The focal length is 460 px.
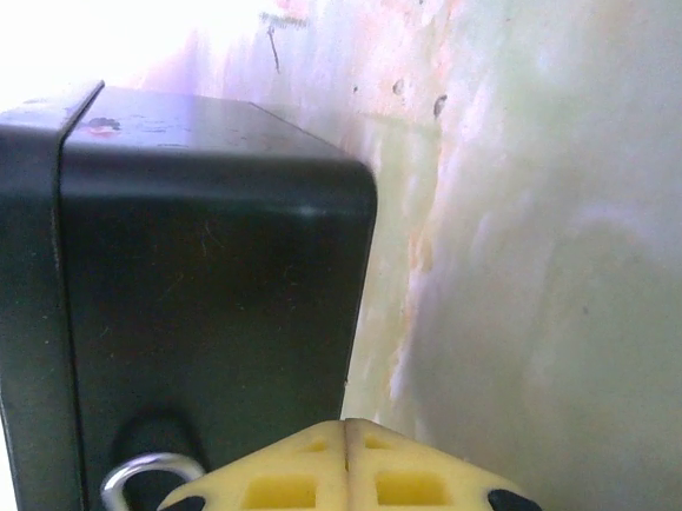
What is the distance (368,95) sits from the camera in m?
0.12

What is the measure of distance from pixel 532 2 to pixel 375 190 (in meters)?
0.05

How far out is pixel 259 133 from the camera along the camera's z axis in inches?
5.54

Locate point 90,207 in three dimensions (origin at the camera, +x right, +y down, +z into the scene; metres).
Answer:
(-0.050, -0.010, 0.091)

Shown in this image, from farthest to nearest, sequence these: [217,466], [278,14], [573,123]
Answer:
[278,14]
[217,466]
[573,123]

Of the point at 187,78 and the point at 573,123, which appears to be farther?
the point at 187,78

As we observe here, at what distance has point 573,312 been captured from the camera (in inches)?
2.51

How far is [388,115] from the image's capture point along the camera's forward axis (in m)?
0.11

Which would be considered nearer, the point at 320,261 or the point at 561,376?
the point at 561,376

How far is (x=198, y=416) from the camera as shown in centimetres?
12.1

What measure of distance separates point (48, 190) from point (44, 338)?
0.109 ft

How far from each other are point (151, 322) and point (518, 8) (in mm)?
96

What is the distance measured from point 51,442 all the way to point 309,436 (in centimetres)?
7.1

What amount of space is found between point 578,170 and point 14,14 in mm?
532

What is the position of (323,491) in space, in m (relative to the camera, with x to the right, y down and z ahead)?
(-0.003, 0.034, 0.065)

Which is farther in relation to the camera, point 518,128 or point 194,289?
point 194,289

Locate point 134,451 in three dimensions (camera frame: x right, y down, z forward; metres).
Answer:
(-0.054, 0.051, 0.118)

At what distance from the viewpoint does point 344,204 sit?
0.363 feet

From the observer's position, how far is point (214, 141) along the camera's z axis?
0.12 m

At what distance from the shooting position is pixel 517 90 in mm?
73

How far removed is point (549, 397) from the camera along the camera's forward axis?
2.66 inches

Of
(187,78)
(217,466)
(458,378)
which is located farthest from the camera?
(187,78)

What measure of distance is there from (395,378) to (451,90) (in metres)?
0.07
